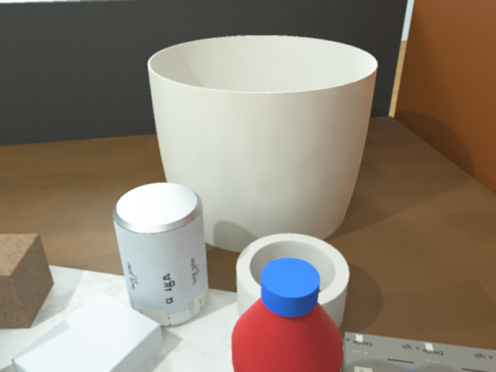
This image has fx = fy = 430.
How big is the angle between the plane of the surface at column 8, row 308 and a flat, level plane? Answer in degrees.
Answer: 90
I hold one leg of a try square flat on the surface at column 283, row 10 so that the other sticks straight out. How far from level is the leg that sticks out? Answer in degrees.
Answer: 0
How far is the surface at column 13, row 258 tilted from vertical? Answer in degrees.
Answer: 90
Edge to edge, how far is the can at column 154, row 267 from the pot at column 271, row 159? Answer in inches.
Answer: 1.7
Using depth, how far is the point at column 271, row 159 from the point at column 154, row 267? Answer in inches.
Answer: 5.7
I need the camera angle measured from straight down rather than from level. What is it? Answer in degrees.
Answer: 60
